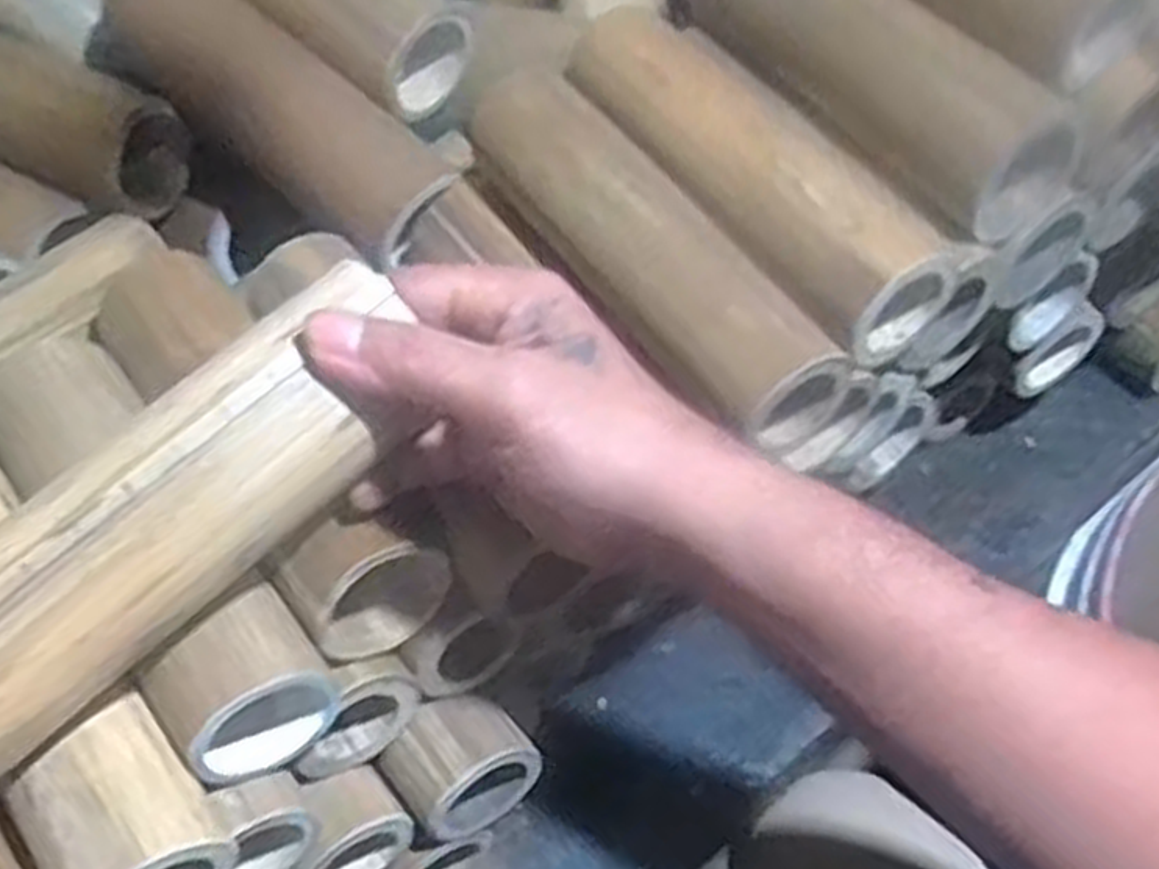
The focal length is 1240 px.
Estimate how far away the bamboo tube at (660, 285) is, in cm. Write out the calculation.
Endpoints: (484, 87), (826, 427)
Actual span ~ 17.8 cm
Span in pixels = sqrt((826 - 484)**2 + (427 - 87)**2) = 482 px
Distance = focal length * actual span / span in pixels = 1240 * 17.8 / 482 = 45.8 cm
